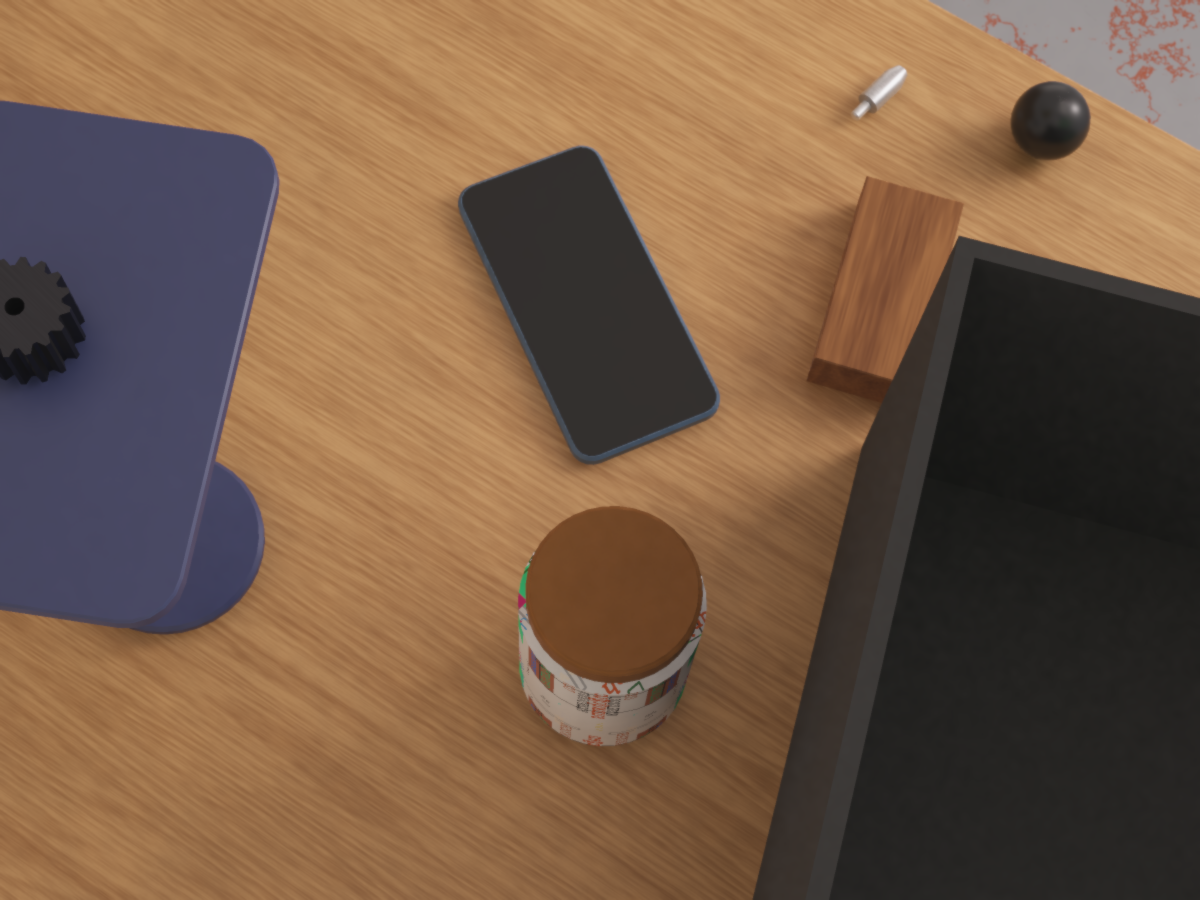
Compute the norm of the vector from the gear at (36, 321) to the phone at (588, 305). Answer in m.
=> 0.334 m
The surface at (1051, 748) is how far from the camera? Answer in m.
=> 0.850 m
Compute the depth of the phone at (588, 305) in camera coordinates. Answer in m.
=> 0.916 m
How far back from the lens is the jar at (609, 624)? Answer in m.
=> 0.740 m
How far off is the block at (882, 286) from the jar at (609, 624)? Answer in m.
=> 0.258 m
